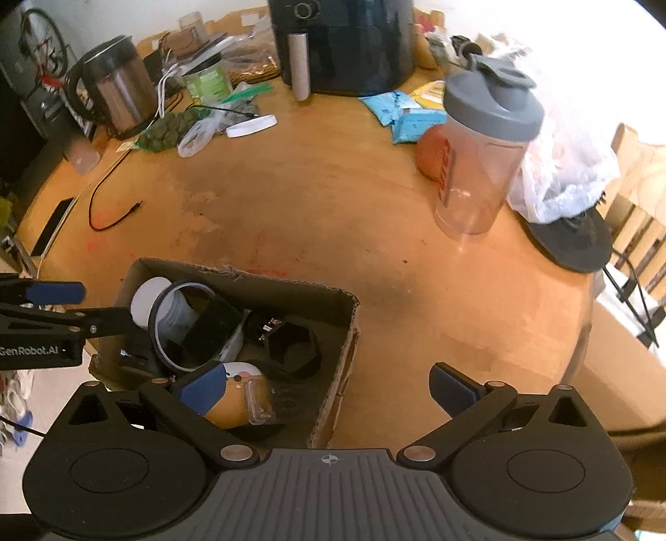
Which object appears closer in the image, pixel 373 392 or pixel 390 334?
pixel 373 392

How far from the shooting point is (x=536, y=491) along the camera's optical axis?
0.129 feet

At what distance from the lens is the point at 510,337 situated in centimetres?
27.5

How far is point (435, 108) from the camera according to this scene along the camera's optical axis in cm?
40.6

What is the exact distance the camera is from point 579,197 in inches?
10.09

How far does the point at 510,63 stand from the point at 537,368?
28.7cm

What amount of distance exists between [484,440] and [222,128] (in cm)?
59.7

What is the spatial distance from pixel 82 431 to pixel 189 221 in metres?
0.401

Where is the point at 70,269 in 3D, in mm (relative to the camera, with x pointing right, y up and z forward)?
(-450, 35, 404)

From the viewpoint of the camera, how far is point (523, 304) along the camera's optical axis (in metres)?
0.288

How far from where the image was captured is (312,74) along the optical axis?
1.615ft

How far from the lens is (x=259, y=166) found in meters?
0.439

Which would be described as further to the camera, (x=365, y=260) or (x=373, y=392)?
(x=365, y=260)

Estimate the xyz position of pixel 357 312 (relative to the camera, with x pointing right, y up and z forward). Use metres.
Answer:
(0.021, -0.016, 0.227)

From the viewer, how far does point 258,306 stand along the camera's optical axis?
29.7 cm

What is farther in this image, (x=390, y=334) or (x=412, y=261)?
(x=412, y=261)

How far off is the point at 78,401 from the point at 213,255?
32.1cm

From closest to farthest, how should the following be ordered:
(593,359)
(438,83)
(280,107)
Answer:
(593,359) < (438,83) < (280,107)

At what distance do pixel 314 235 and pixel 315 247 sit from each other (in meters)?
0.017

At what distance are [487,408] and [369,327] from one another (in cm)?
22.8

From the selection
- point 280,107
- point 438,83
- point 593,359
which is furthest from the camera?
point 280,107

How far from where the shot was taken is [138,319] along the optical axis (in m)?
0.255

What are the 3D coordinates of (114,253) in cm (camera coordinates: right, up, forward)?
(-33.3, 5.7, 40.0)
